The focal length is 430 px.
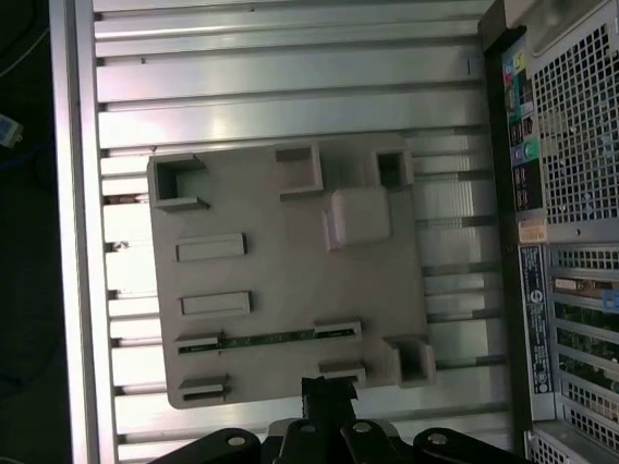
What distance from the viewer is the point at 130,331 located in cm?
35.1

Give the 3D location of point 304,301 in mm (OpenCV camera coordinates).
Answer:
(-4, 56, 349)

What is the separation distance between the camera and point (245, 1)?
1.195 ft

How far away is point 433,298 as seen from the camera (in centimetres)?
36.2

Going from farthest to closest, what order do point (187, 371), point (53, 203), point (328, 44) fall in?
point (53, 203) → point (328, 44) → point (187, 371)

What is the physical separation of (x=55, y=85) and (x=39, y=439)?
113.7 centimetres

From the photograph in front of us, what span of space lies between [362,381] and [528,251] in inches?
6.64

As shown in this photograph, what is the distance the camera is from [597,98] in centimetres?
25.5

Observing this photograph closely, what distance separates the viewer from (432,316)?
0.362 metres

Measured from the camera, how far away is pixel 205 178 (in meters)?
0.350

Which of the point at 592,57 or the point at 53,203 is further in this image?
the point at 53,203

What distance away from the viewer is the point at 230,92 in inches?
14.22

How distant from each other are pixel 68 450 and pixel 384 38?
1.273 meters

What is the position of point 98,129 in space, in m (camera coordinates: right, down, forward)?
(-0.178, -0.087, 0.359)

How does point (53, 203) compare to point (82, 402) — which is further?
point (53, 203)

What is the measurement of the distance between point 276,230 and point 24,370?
1.125 metres

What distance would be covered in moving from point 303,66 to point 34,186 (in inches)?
41.90

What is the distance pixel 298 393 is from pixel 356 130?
0.730 feet

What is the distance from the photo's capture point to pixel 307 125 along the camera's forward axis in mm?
363

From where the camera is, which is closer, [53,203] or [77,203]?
[77,203]

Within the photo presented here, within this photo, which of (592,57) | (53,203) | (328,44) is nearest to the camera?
(592,57)

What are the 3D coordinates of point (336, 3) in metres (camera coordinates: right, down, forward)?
(0.023, -0.195, 0.368)

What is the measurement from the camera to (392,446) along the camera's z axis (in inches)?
4.18
